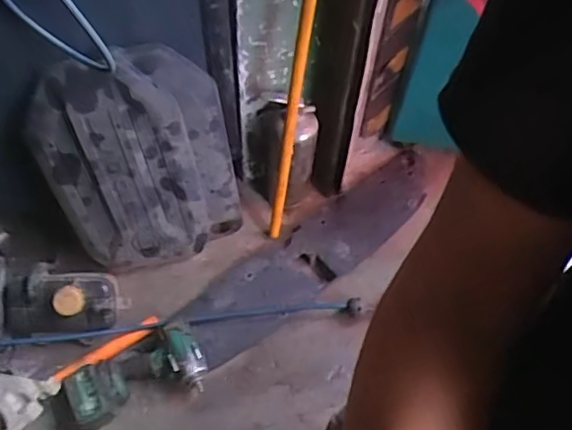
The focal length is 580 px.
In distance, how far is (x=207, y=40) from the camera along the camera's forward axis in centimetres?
117.4

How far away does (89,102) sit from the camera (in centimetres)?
107.9

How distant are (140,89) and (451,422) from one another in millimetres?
921

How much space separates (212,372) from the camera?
1341 millimetres

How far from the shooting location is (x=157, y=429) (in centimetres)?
130.6

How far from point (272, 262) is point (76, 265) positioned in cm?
49.3

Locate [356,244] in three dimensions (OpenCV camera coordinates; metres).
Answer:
(0.187, 0.077, 1.546)

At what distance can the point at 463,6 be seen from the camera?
140.8cm

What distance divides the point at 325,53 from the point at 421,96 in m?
0.433

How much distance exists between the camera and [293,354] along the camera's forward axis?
4.572 feet

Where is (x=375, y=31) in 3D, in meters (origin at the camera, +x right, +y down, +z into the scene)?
(0.192, -0.395, 1.252)

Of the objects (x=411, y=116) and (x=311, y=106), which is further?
(x=411, y=116)

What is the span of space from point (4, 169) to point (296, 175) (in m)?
0.682

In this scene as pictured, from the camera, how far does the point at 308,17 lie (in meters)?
1.109

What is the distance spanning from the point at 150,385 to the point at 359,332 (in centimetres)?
50.9

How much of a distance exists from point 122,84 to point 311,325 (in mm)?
731

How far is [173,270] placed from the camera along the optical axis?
1.515 metres

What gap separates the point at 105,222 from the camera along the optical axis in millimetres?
1347

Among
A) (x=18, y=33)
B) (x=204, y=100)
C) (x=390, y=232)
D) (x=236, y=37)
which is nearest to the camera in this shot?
(x=18, y=33)

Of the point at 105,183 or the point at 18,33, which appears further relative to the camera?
the point at 105,183

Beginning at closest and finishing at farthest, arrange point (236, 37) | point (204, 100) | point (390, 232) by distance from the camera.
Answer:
1. point (236, 37)
2. point (204, 100)
3. point (390, 232)

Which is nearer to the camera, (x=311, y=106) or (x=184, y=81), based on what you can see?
(x=184, y=81)

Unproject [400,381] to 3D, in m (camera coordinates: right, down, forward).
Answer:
(0.063, 0.091, 0.318)
